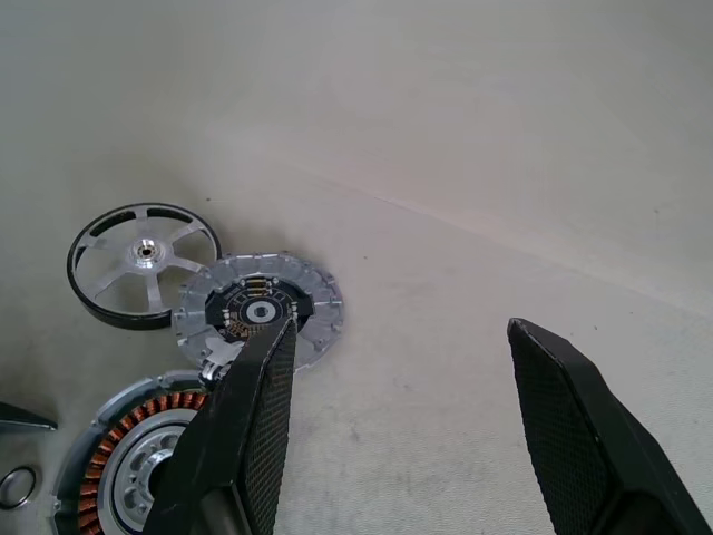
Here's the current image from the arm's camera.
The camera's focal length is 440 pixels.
I'd like the distance from the camera to the surface at (455, 266). (Unit: centimeters)
Looks like 26.8cm.

Say the depth of the surface at (570, 305). (Unit: centimeters)
Close to 24.6cm.

The surface at (519, 375) is how far from the camera? (Unit: centimeters)
I'd say 10.0cm.

Would you say the surface at (457, 320) or the surface at (587, 518) is farther from the camera?
The surface at (457, 320) is the farther one.

